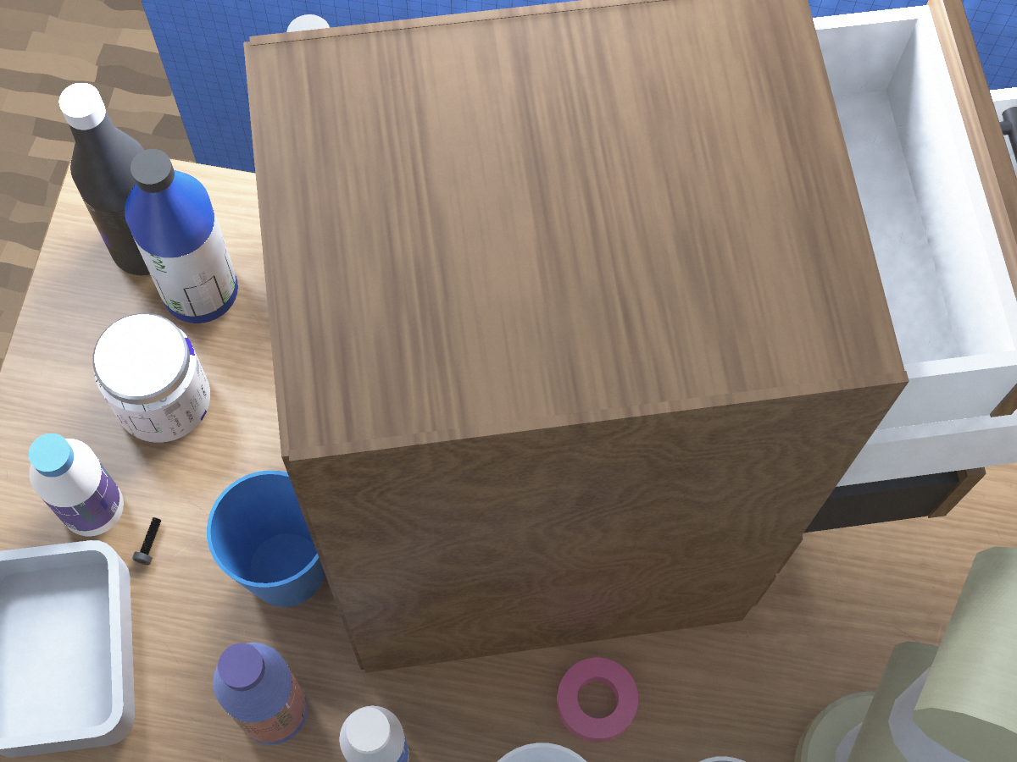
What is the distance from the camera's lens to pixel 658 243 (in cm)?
76.3

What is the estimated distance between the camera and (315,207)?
0.77 m

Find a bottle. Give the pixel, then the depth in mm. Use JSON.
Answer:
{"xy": [102, 171], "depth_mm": 1165}

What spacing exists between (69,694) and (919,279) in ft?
2.36

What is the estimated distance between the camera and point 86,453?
1144mm

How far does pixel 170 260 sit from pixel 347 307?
479 mm

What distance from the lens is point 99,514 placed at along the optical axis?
1189 millimetres

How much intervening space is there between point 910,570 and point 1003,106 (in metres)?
0.42

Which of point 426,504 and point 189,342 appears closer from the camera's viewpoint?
point 426,504

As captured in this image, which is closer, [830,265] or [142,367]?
[830,265]

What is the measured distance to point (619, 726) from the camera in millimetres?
1154

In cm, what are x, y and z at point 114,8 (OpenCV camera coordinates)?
(-66.5, -63.0, 254.7)

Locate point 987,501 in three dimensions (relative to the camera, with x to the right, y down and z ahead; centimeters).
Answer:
(39.6, 10.0, 124.7)

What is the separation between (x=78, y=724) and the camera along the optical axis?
1163mm

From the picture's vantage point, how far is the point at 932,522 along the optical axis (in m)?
1.24

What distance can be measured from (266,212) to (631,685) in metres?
0.56

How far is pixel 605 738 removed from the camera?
1.15 metres
